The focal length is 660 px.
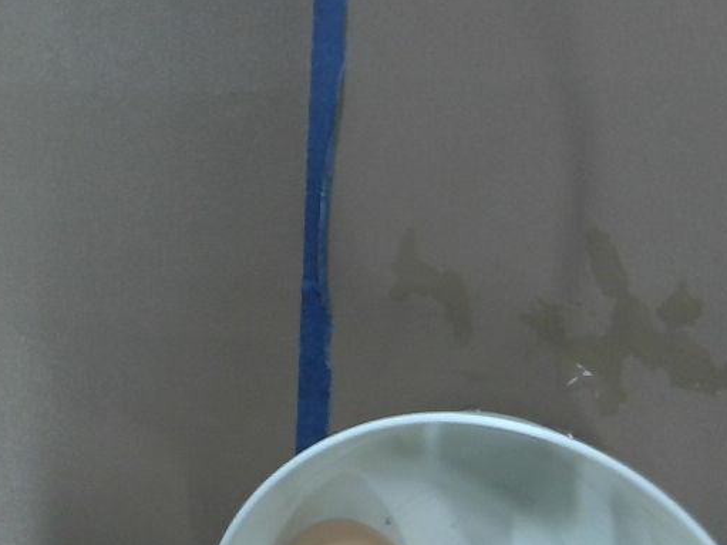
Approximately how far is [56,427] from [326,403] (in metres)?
0.094

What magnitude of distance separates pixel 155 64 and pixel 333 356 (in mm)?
103

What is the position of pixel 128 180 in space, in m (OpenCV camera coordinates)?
(-0.073, -0.029, 0.203)

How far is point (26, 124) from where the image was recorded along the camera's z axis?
0.693ft

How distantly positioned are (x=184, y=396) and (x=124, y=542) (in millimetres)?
54

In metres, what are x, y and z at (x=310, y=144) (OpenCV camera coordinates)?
(-0.015, -0.036, 0.188)

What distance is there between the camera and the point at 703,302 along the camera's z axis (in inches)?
6.50

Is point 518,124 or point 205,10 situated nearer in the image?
point 518,124

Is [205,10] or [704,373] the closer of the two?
[704,373]

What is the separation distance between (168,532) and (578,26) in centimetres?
18.9

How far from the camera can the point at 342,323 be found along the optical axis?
7.42 inches

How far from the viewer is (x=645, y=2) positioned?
16.4 cm

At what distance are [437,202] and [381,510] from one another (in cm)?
8.6

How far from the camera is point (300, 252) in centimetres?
19.0

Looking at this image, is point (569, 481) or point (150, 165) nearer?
point (569, 481)

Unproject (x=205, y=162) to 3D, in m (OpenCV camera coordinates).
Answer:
(-0.047, -0.033, 0.196)

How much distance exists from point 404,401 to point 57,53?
15.3 centimetres

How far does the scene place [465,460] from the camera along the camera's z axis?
17.8 cm

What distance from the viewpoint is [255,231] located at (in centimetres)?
19.4

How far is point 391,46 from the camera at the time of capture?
0.181 m

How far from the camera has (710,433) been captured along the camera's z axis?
166mm
